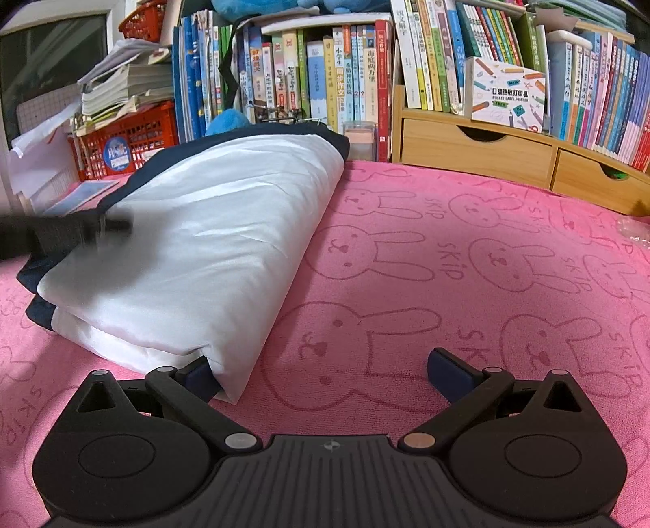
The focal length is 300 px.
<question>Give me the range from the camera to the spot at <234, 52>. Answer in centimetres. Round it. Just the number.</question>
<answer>36</answer>
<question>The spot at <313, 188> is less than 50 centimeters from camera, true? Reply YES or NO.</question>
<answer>YES</answer>
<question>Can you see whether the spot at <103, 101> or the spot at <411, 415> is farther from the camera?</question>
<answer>spot at <103, 101></answer>
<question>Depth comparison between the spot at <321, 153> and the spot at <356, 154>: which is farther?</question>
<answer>spot at <356, 154></answer>
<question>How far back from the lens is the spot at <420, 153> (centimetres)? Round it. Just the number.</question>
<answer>38</answer>
